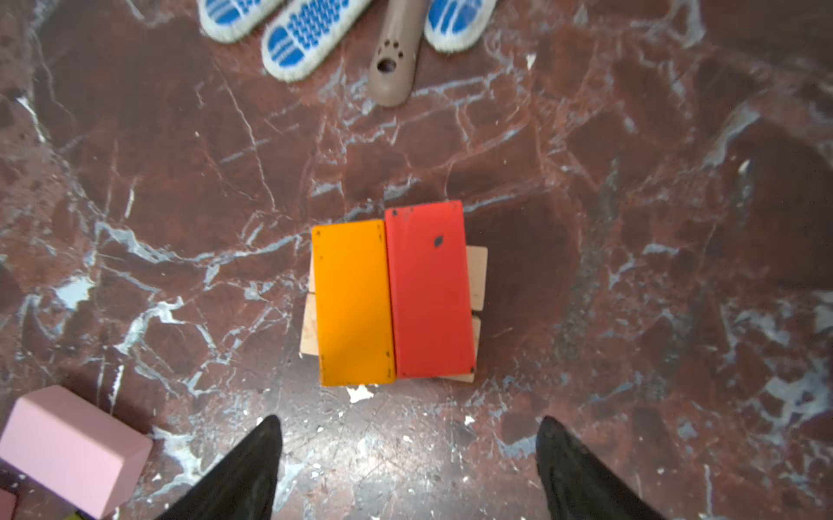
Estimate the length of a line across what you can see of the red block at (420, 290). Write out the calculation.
True span ≈ 2.9 cm
Edge pixels: (390, 293), (468, 286)
Span in the image = √((468 - 390)² + (293 - 286)²) = 78 px
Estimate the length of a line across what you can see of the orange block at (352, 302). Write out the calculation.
True span ≈ 2.9 cm
Edge pixels: (316, 305), (389, 301)
Span in the image = √((389 - 316)² + (305 - 301)²) = 73 px
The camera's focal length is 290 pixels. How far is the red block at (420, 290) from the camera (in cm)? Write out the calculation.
Distance = focal length × true span / span in the image = 290 × 2.9 / 78 = 10.8 cm
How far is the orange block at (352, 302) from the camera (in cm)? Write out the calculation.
Distance = focal length × true span / span in the image = 290 × 2.9 / 73 = 11.5 cm
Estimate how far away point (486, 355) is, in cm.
13.5
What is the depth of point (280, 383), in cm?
14.3
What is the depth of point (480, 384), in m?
0.14
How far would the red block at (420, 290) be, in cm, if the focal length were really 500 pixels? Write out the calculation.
Distance = focal length × true span / span in the image = 500 × 2.9 / 78 = 18.6 cm
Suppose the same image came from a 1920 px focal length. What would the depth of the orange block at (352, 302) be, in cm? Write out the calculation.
Distance = focal length × true span / span in the image = 1920 × 2.9 / 73 = 76.3 cm
